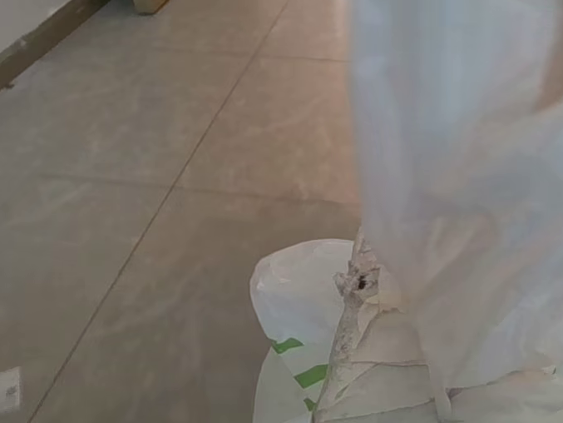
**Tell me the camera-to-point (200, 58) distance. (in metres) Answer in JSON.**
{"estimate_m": 1.65}

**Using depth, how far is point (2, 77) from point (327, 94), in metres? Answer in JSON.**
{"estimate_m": 0.85}

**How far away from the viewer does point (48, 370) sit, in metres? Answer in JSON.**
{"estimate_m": 0.89}

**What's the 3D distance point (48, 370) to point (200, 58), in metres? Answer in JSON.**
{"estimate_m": 1.03}

